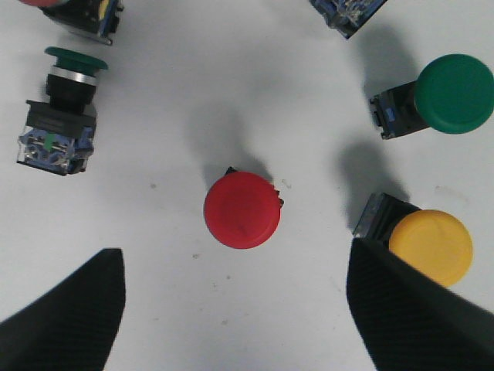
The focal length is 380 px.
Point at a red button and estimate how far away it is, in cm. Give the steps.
Location: (242, 206)
Endpoints: (208, 193), (276, 227)
Apparent size = sqrt((276 - 208)^2 + (227 - 193)^2) = 76 px
Physical size: about 3.9 cm
Depth = focal length * physical size / apparent size = 380 * 3.9 / 76 = 19.5 cm
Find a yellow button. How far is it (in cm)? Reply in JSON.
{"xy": [429, 239], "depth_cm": 18.3}
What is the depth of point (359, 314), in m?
0.103
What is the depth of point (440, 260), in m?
0.182
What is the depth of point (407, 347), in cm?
7.9
